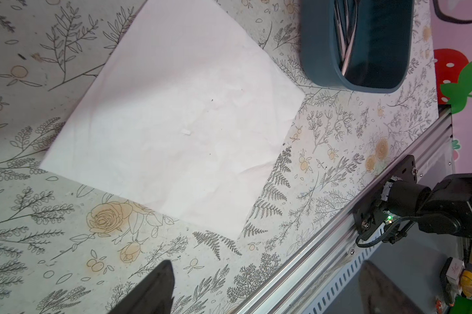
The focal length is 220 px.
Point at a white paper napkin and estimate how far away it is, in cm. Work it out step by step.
Position in the image: (170, 137)
Edges: (137, 202), (245, 32)
Apparent size = sqrt((245 - 137)**2 + (202 - 32)**2) = 201 px
Physical size ~ 19.8 cm
Depth = focal length * physical size / apparent size = 220 * 19.8 / 201 = 21.7 cm
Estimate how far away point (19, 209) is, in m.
0.17
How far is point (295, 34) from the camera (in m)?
0.28
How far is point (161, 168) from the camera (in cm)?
21.5
